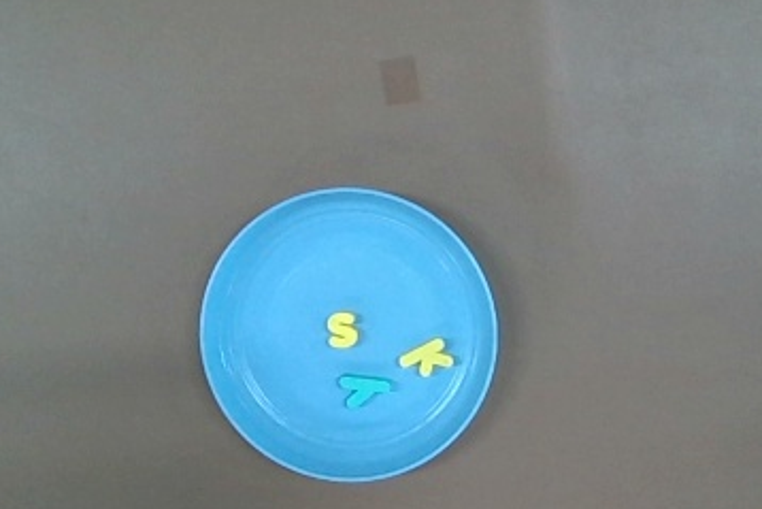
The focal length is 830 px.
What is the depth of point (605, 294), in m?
0.569
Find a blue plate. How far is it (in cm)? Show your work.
Location: (350, 329)
Opposite edges: (201, 335), (497, 335)
Span in the image = 497 − 201 = 296 px
Real span ≈ 19.8 cm
Distance from the camera = focal length × real span / span in the image = 830 × 19.8 / 296 = 55.5 cm
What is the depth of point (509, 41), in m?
0.547
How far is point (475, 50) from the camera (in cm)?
54.8
